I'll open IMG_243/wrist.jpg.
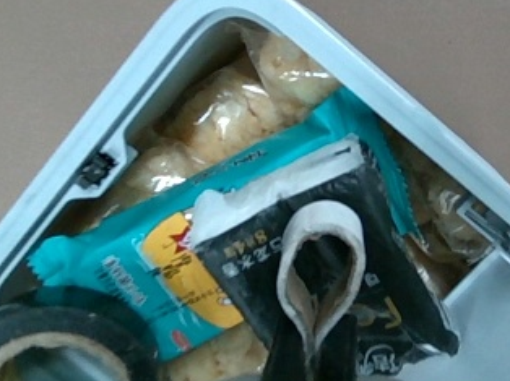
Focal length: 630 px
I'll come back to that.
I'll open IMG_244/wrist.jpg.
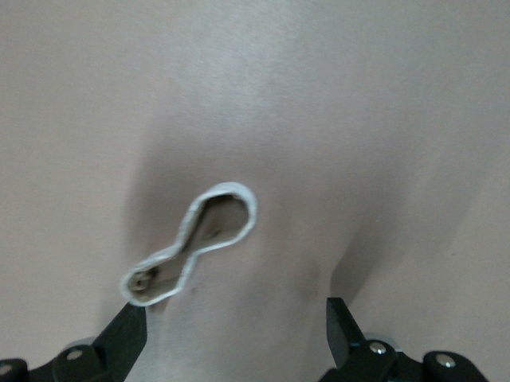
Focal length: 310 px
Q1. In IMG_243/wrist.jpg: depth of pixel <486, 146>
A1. 282 millimeters.

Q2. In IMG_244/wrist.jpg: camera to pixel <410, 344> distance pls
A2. 156 millimeters.

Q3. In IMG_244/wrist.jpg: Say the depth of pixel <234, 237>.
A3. 146 millimeters.

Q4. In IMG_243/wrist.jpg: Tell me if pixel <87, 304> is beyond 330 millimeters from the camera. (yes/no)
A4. No.

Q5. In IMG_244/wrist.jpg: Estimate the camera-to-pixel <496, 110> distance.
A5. 137 millimeters.

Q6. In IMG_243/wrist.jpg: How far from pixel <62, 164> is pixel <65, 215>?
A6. 23 millimeters.

